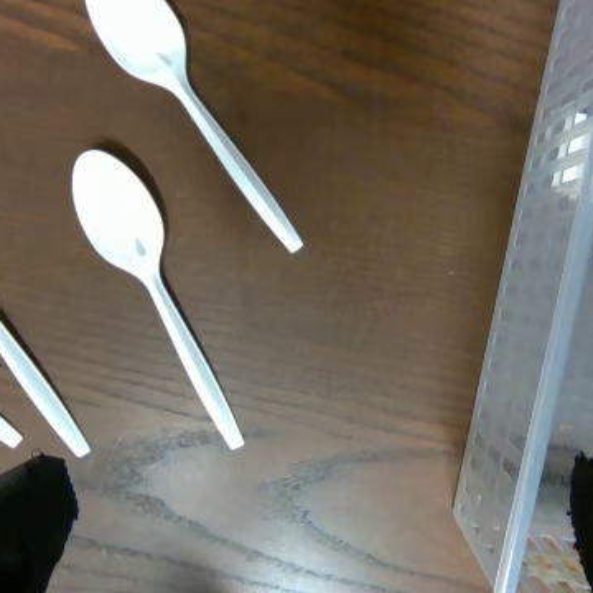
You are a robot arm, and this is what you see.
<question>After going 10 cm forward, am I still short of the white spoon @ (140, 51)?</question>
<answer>yep</answer>
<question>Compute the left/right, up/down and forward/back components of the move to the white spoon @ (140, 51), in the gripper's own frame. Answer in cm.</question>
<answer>8.6 to the left, 6.5 up and 22.0 forward</answer>
